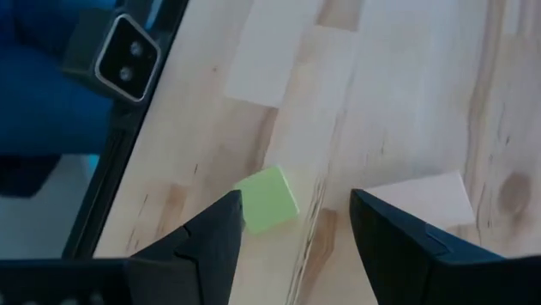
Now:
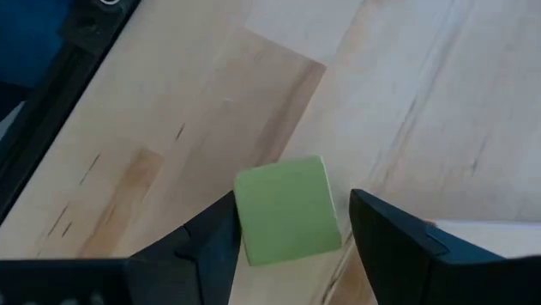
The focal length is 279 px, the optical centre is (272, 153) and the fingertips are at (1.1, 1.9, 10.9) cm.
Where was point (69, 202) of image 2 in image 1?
[134, 228]
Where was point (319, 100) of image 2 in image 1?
[278, 131]
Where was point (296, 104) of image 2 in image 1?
[264, 136]
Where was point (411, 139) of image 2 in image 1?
[339, 143]
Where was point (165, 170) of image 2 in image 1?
[190, 194]
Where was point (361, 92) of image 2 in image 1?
[303, 120]
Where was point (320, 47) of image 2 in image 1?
[272, 97]
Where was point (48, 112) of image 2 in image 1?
[110, 174]
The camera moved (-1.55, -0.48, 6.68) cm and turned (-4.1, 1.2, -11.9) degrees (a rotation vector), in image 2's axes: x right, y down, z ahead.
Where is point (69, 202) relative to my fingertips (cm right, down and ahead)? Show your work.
Match in image 1: (134, 228)
Lens distortion: small
With the camera's turn undone = (134, 228) rotated by (4.1, -1.2, 11.9) degrees = (118, 177)
Shift in x = 118 − 69 = 49 px
Pixels from centre = 118 − 272 = -154 px
Depth = (focal length × move right − pixels from centre × move ahead) ÷ shift = (279 × (-1.55) − (-154) × 6.68) ÷ 49 = (-432.45 − (-1028.72)) ÷ 49 = 596.27 ÷ 49 = 12.2 cm
Right of the camera = (x − centre x) × depth ÷ focal length = (69 − 272) × 12.2 ÷ 279 = -8.9 cm
Down from the camera = (y − centre y) × depth ÷ focal length = (202 − 153) × 12.2 ÷ 279 = 2.1 cm
From the fingertips = (right, down, depth) − fingertips = (-8.9, 2.1, 12.2) − (1.1, 1.9, 10.9) = (-10.0, 0.2, 1.3) cm
Would the fingertips close on that exact spot? no
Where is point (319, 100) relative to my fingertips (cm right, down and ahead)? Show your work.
Match in image 1: (278, 131)
Lens distortion: small
With the camera's turn undone = (278, 131) rotated by (4.1, -1.2, 11.9) degrees = (279, 112)
Shift in x = 279 − 319 = -40 px
Pixels from centre = 279 − 272 = 7 px
Depth = (focal length × move right − pixels from centre × move ahead) ÷ shift = (279 × (-1.55) − 7 × 6.68) ÷ (-40) = (-432.45 − 46.76) ÷ (-40) = -479.21 ÷ (-40) = 12.0 cm
Right of the camera = (x − centre x) × depth ÷ focal length = (319 − 272) × 12.0 ÷ 279 = 2.0 cm
Down from the camera = (y − centre y) × depth ÷ focal length = (100 − 153) × 12.0 ÷ 279 = -2.3 cm
From the fingertips = (right, down, depth) − fingertips = (2.0, -2.3, 12.0) − (1.1, 1.9, 10.9) = (0.9, -4.2, 1.1) cm
Would the fingertips close on that exact spot? no
